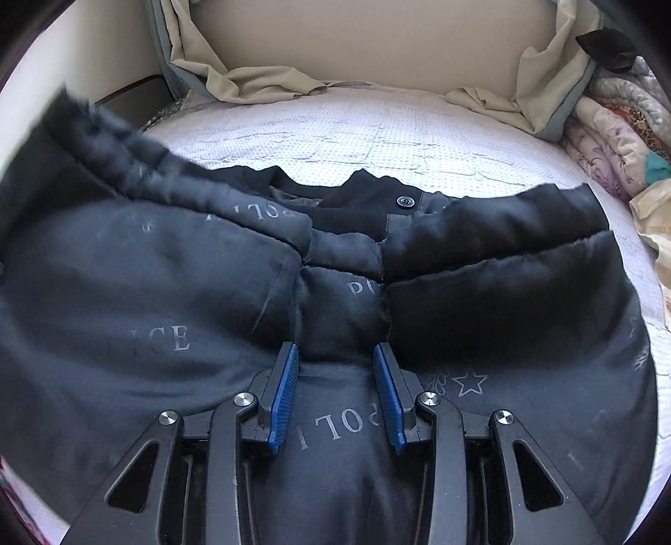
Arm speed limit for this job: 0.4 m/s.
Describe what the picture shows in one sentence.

A gripper with two blue-padded fingers is over a dark padded garment with pale lettering, which lies on a white textured bed cover with more fabric around it.

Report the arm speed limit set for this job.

The arm speed limit is 0.4 m/s.

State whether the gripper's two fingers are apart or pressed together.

The gripper's two fingers are apart.

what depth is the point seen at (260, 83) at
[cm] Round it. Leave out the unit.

57

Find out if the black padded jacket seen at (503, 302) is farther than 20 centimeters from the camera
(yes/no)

No.

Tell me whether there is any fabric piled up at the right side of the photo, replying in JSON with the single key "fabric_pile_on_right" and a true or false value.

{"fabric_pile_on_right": true}

